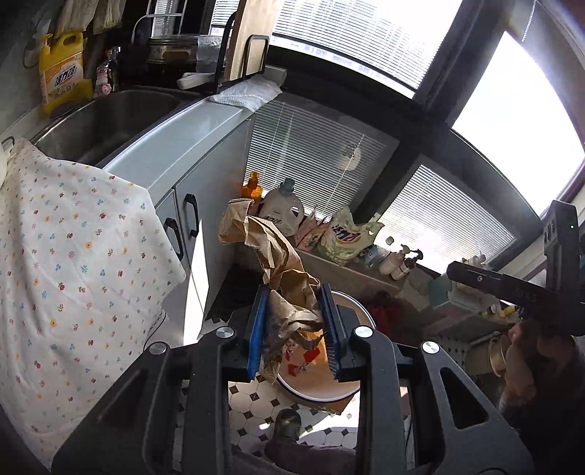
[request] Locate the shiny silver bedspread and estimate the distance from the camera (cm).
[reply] not visible
[request] What's the range from the camera to the white trash bin in cm? Digits only.
[reply] 43.4
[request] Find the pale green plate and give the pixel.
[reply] no pale green plate in this image
[request] Find the crumpled brown paper bag and give the pixel.
[reply] [278, 263]
